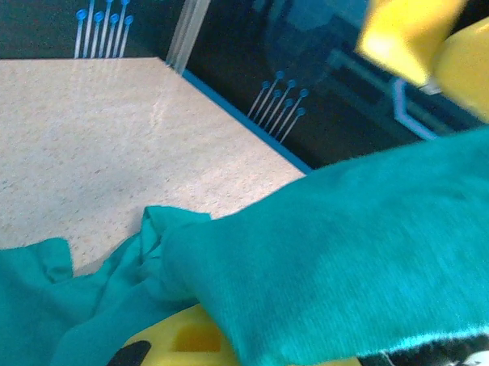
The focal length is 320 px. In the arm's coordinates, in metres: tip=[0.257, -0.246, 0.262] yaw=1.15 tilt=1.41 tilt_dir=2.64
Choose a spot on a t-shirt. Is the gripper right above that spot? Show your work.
T-shirt: pixel (351, 267)
Spot straight below the gripper: (250, 308)
Gap right in the image ≈ 0.000 m
Gap up in the image ≈ -0.015 m (measured in the arm's xy plane; from this camera angle, the point appears above the landing spot)
Image right, in the arm's axes = (cos(yaw), sin(yaw)) = (cos(1.15), sin(1.15)) = (0.408, 0.913)
Image up, in the arm's axes = (-sin(yaw), cos(yaw)) = (-0.913, 0.408)
Move = gap right * image right + gap up * image up = 0.000 * (0.408, 0.913) + (-0.015) * (-0.913, 0.408) = (0.014, -0.006) m
New position = tip + move = (0.257, -0.246) + (0.014, -0.006) = (0.271, -0.252) m
Distance to move = sqrt(0.014^2 + (-0.006)^2) = 0.015 m
Lined up (within 0.02 m)? 0.015 < 0.02, so yes
